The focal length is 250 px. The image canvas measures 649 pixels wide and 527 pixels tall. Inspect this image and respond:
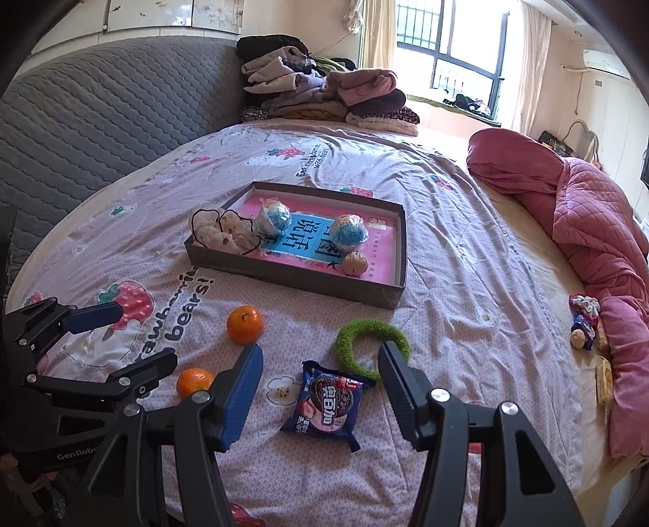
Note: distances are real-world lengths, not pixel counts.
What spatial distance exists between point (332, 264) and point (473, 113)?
9.976ft

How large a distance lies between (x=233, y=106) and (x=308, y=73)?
1.595 feet

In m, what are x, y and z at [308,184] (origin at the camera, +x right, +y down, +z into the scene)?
(-0.031, -0.221, 0.525)

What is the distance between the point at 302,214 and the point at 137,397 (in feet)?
1.271

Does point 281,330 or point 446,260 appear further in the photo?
point 446,260

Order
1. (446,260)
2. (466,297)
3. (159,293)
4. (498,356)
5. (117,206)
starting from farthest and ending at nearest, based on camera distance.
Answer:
(117,206), (446,260), (466,297), (159,293), (498,356)

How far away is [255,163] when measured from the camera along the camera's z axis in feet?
1.952

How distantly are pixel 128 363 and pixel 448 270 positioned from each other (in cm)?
45.8

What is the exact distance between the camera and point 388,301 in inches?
11.43

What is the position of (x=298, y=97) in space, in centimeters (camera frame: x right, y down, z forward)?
(-12.6, -100.2, 106.5)

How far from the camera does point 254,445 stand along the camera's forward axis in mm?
176

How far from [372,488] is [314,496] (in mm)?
49

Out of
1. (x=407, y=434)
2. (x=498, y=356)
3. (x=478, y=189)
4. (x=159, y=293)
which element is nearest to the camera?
(x=407, y=434)

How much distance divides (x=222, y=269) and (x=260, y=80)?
1299mm

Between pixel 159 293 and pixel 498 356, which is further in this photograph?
pixel 159 293

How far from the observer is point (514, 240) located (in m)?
0.439

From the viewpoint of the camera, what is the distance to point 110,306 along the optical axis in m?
0.149

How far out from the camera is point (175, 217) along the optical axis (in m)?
0.394

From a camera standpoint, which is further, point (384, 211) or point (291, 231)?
point (384, 211)

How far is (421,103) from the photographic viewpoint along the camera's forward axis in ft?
6.694

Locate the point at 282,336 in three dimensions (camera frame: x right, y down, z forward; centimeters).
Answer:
(-4.0, 5.5, 25.1)

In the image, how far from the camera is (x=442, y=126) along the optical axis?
214.1 cm

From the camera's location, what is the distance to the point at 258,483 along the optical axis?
0.493ft
